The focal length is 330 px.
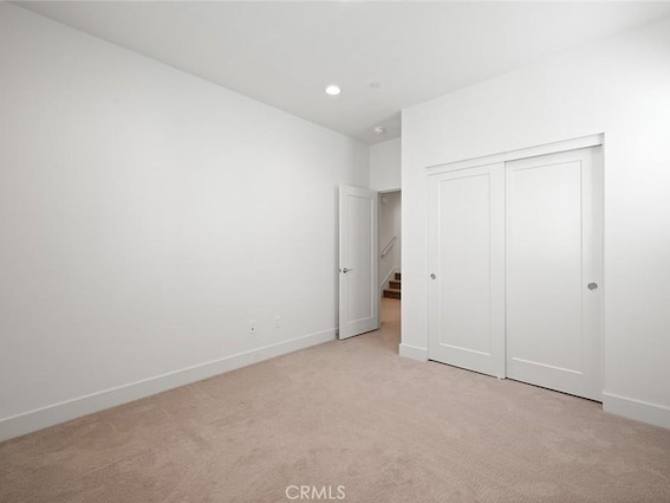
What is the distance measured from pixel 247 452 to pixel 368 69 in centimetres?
317

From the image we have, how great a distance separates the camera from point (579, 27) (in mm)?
2379

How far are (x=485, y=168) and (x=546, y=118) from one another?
0.65m

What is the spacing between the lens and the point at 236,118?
11.8 feet

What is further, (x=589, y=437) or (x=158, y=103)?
(x=158, y=103)

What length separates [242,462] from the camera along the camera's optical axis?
1.98 metres

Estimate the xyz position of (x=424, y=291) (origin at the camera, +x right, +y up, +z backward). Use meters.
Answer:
(1.02, -0.45, -3.67)

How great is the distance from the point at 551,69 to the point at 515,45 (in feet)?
1.43

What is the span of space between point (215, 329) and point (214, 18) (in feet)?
8.76

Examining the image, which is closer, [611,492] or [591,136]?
[611,492]

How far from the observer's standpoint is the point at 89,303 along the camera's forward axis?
264 centimetres

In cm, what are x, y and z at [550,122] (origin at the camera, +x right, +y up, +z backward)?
(187, 111, -278)

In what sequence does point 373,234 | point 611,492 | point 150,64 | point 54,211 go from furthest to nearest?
point 373,234 → point 150,64 → point 54,211 → point 611,492

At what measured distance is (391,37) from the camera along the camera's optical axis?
2567mm

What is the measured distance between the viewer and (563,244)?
9.16 ft

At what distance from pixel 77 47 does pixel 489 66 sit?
3.35 m

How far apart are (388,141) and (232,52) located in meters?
2.75

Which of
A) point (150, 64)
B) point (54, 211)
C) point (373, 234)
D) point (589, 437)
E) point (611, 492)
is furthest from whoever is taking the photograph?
point (373, 234)

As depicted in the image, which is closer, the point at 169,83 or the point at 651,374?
the point at 651,374

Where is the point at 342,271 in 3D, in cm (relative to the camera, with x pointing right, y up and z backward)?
(11, -28, -453)

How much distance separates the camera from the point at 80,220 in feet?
8.54

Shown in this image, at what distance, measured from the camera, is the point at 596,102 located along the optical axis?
2535 millimetres

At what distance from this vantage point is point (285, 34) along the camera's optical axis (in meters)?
2.59
